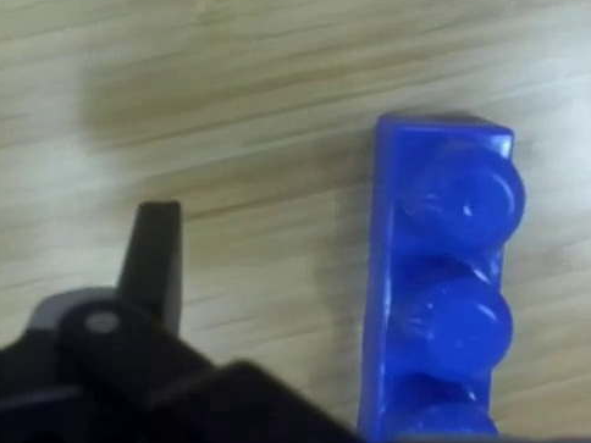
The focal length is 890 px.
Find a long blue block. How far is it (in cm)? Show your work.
Position in the image: (434, 273)
Opposite edges: (369, 277), (501, 285)
Span in pixels = sqrt((501 - 369)**2 + (285 - 277)**2) = 132 px
Physical span ~ 3.4 cm
Distance = focal length * physical span / span in pixels = 890 * 3.4 / 132 = 22.9 cm
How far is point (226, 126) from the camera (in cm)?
23.8
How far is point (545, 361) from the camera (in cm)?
25.7
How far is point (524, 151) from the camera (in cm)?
24.8
